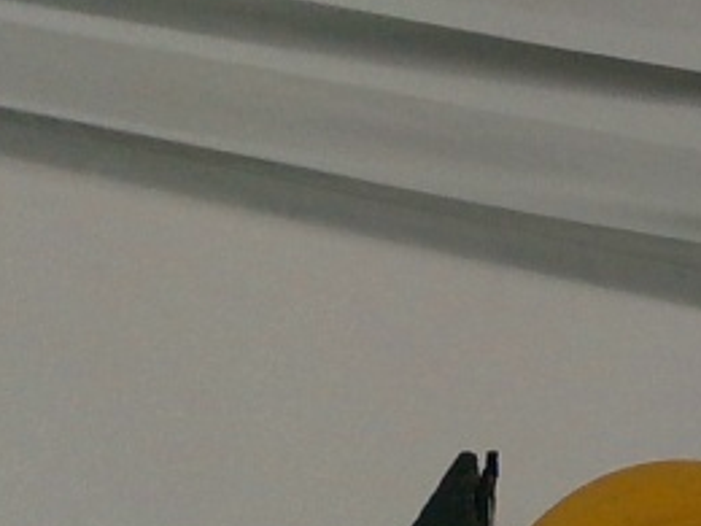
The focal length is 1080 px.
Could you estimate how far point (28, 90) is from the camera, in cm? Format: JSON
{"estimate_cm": 88.3}
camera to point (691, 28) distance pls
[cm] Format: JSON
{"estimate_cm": 60.8}
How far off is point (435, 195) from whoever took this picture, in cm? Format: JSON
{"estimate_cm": 90.9}
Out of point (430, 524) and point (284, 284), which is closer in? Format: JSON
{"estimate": "point (430, 524)"}
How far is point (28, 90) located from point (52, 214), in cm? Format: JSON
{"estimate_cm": 11.0}
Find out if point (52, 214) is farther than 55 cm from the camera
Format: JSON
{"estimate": true}
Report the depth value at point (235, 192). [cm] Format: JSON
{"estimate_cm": 92.9}
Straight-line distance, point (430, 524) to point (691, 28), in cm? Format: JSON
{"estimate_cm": 58.0}
